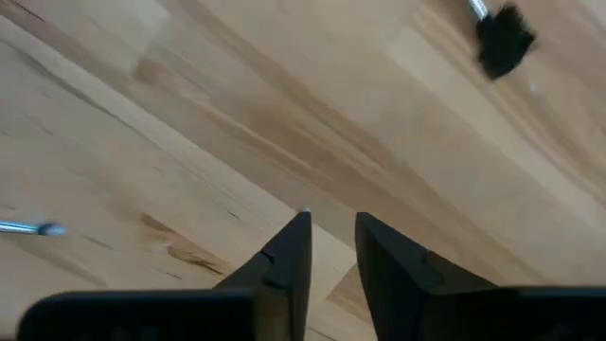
L/R of the brush at (506,37) w.r.t. gripper = right
Gripper-view vertical move to the brush at (506,37) = up
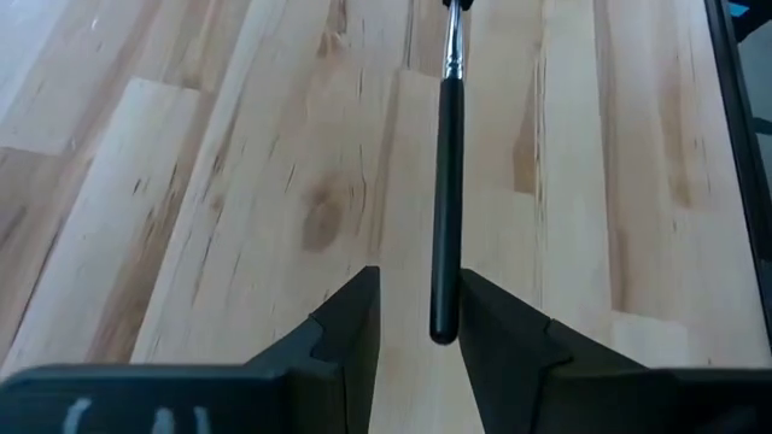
L/R of the silver ferrule w.r.t. gripper = right
Gripper-view vertical move to the silver ferrule = up
